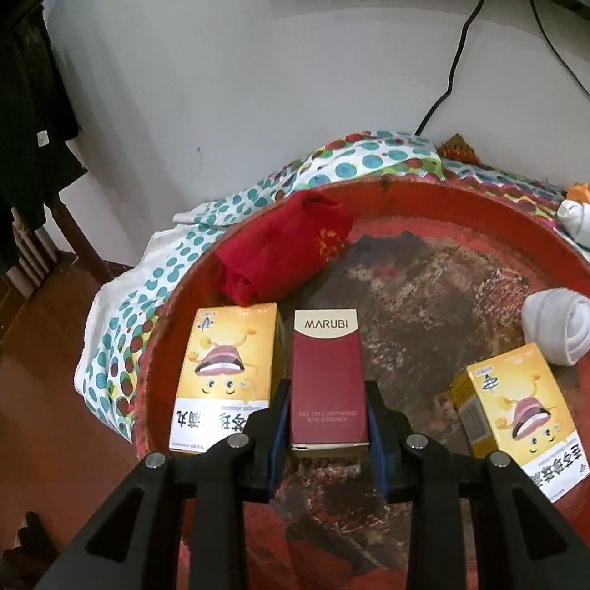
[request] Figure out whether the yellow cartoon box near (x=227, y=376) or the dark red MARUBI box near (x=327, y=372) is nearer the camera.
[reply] the dark red MARUBI box
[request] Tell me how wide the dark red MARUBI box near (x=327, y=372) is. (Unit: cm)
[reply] 2.8 cm
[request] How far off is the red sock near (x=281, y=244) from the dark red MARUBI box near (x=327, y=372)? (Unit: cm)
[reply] 8.6 cm
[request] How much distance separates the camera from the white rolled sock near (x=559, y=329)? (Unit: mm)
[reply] 122 mm
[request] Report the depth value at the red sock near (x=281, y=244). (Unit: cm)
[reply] 15.8 cm
